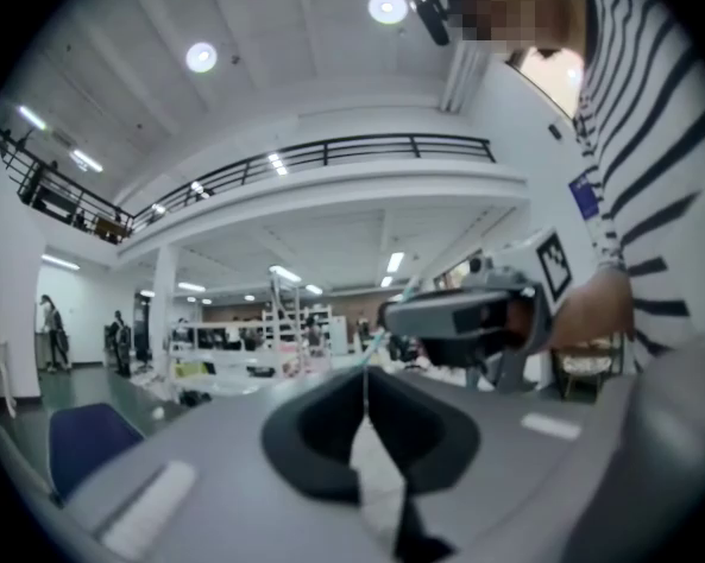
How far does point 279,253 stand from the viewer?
3.18 metres

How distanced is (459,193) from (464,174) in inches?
12.91

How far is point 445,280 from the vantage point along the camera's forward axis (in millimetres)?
5230

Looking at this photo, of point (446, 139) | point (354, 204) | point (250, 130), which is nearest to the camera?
point (354, 204)

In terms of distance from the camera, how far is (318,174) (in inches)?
71.19

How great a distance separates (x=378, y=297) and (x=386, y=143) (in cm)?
545.1

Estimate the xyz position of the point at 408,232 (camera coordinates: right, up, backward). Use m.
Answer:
(1.050, 0.934, -3.209)

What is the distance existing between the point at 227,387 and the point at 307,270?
3154mm

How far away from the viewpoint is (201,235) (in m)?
2.02

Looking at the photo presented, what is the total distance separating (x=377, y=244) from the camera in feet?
11.69

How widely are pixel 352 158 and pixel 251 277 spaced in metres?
4.29

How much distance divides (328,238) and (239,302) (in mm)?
5597

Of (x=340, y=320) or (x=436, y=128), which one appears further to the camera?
(x=340, y=320)

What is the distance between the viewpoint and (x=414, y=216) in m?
2.71

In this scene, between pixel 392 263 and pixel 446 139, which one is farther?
pixel 392 263

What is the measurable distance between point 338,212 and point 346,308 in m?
5.28

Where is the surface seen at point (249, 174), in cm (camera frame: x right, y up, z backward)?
(-161.5, 164.9, -232.1)

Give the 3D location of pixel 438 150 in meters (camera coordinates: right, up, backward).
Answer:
(1.242, 1.945, -2.112)

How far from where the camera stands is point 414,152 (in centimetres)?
207.3

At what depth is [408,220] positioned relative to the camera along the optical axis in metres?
2.80

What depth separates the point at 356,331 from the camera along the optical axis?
6736mm

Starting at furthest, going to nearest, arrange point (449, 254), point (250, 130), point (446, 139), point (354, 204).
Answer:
point (449, 254)
point (250, 130)
point (446, 139)
point (354, 204)

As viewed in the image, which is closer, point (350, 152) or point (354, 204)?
point (354, 204)
